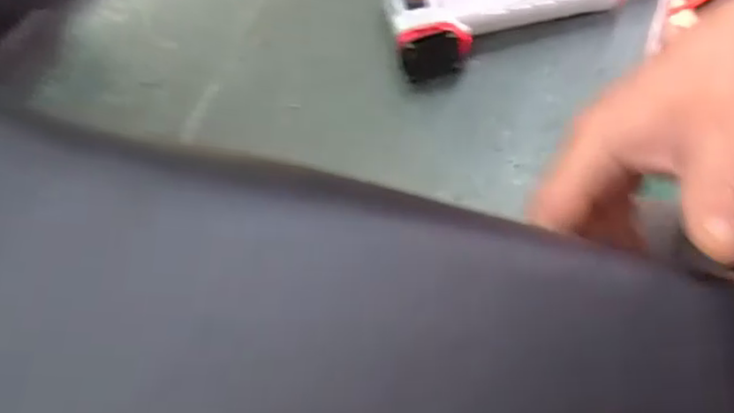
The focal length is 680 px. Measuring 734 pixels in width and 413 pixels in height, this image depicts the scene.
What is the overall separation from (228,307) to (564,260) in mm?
101

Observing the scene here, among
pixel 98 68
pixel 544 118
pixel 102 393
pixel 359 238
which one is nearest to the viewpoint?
pixel 102 393

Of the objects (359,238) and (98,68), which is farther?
(98,68)

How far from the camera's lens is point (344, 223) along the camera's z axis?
219mm

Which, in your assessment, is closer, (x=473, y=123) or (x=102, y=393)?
(x=102, y=393)

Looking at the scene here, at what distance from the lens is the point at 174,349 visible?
0.645 ft

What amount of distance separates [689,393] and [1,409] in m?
0.178

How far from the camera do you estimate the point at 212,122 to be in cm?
52.0

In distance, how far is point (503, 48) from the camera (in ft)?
1.709

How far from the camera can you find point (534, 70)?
51.0 centimetres

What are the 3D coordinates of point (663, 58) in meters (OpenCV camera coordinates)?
(0.133, -0.066, 0.282)

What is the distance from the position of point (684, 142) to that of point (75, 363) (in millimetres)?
210

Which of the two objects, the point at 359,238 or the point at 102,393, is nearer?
the point at 102,393

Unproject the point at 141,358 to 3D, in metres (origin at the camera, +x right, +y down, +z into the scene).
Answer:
(-0.053, 0.036, 0.195)

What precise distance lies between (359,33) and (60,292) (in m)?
0.396

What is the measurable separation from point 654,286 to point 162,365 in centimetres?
14.3

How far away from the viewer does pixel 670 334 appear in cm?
20.4

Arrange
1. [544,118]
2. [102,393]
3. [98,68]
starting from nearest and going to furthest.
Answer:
[102,393] < [544,118] < [98,68]

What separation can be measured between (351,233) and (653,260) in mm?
101

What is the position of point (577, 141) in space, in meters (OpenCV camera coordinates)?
(0.089, -0.027, 0.276)

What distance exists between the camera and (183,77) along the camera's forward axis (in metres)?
0.547

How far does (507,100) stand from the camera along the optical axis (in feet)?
1.641

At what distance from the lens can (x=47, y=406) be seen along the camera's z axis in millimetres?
190
